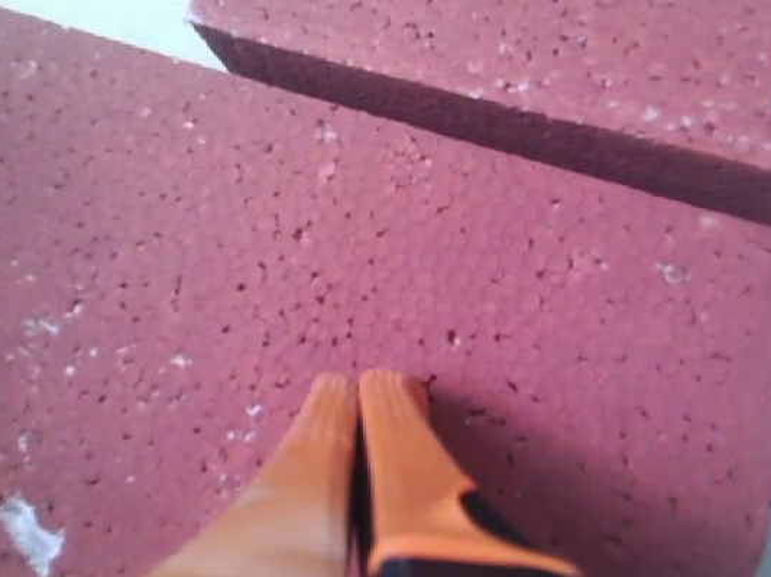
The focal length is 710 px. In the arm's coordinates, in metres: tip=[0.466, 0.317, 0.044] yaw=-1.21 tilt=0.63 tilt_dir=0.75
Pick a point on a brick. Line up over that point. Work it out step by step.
Brick: at (151, 240)
Where the gripper would land: (375, 423)
Error right in the picture: about -0.048 m
Error up in the picture: about 0.036 m
Picture right, in the arm's axes = (cos(yaw), sin(yaw)) = (cos(-1.21), sin(-1.21)) = (0.353, -0.936)
Picture up, in the arm's axes = (-sin(yaw), cos(yaw)) = (0.936, 0.353)
Move = error right * picture right + error up * picture up = -0.048 * (0.353, -0.936) + 0.036 * (0.936, 0.353) = (0.017, 0.058) m
Goal = tip + move = (0.466, 0.317) + (0.017, 0.058) = (0.483, 0.375) m
Distance to move = sqrt(0.017^2 + 0.058^2) = 0.060 m
Lined up before moving (within 0.02 m)? 0.060 >= 0.02, so no
